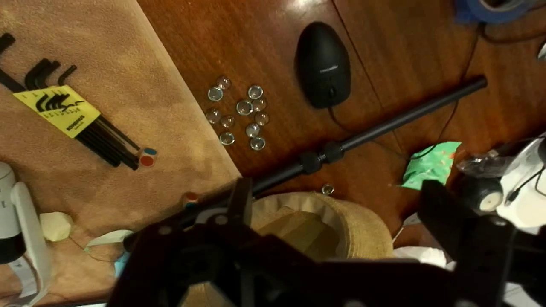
(1) how far away is point 276,95 from the camera in this shot
(in millimeters) Spell it out.
Solution: four hundred twenty-two millimetres
(2) Say the depth of point 408,106. (in millimeters) Spell it out.
Solution: four hundred sixty millimetres
(3) How far apart are point 276,95 and point 408,106 in real space, point to point in millimeters? Spell it out.
Solution: one hundred ninety-eight millimetres
(4) Which of point 528,112 and point 293,50 is the camera farther from?
Solution: point 528,112
(5) Quick one: point 520,153 or point 483,228, which is farther out from the camera?
Solution: point 520,153
